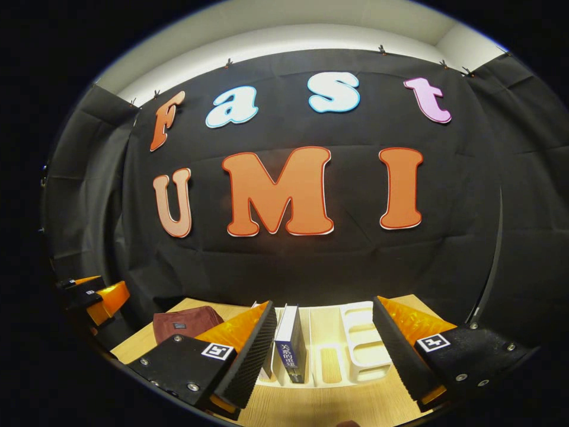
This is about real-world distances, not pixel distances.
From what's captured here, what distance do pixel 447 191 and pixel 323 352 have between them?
771 mm

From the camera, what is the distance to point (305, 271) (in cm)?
67.0

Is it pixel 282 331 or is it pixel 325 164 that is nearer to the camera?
pixel 282 331

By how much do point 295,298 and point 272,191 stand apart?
48.1cm

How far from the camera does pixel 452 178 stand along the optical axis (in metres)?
0.508

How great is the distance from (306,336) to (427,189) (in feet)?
2.247

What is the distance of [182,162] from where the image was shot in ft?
2.480

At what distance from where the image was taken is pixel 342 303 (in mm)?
673

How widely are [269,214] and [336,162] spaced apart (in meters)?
0.286

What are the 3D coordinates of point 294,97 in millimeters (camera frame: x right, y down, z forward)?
(23, -623, 752)

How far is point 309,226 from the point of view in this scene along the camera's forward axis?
60.6cm

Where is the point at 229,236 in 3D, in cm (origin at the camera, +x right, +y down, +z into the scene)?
(-20.8, 9.5, 69.5)

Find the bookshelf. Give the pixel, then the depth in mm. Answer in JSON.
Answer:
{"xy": [361, 341], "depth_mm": 306}

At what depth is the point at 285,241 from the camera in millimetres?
646

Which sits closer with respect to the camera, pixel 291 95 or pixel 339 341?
pixel 339 341

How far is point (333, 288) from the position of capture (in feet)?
2.186

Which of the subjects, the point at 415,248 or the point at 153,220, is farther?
the point at 153,220

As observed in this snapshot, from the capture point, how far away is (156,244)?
0.773 m
